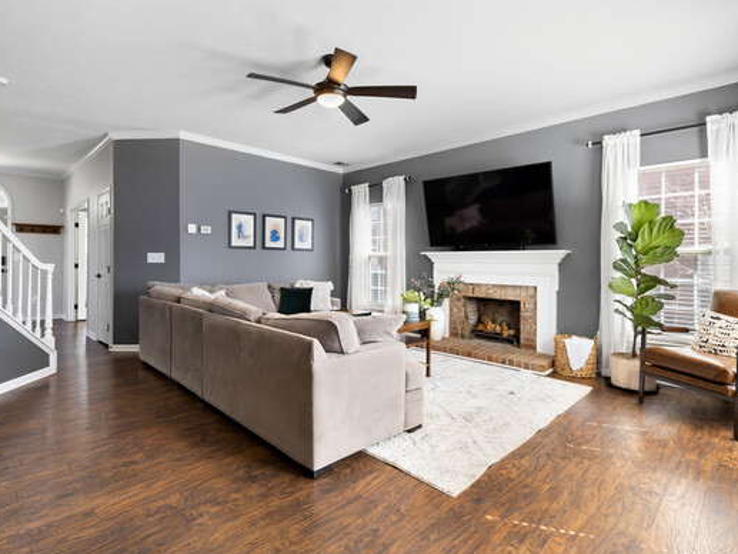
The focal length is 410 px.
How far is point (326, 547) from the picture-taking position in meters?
1.71

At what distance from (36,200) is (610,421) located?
8935 millimetres

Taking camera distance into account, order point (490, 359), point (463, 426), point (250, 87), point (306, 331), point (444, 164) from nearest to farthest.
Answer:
point (306, 331) < point (463, 426) < point (250, 87) < point (490, 359) < point (444, 164)

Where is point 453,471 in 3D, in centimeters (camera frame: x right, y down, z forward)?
(45, 106, 233)

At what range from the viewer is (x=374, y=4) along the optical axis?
2544mm

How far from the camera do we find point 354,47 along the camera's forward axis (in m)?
3.03

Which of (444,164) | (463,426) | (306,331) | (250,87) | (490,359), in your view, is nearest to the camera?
(306,331)

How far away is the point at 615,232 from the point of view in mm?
4293

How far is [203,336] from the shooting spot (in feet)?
10.1

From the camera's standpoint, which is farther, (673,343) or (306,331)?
(673,343)

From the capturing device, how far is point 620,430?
3.06 metres

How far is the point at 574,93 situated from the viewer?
4.12 m

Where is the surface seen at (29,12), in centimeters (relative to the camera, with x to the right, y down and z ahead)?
(-220, -172, 243)

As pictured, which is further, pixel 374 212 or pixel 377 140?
pixel 374 212

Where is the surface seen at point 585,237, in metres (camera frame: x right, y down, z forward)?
(2.30, -0.43, 4.63)

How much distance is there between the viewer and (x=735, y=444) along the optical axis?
9.49ft

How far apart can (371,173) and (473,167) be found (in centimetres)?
178

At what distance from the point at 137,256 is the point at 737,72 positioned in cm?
629

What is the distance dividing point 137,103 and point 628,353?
5425 millimetres

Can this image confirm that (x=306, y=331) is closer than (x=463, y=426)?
Yes

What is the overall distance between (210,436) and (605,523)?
2200 millimetres

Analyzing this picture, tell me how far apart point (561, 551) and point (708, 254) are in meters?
3.47

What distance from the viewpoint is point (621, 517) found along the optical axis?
203 cm
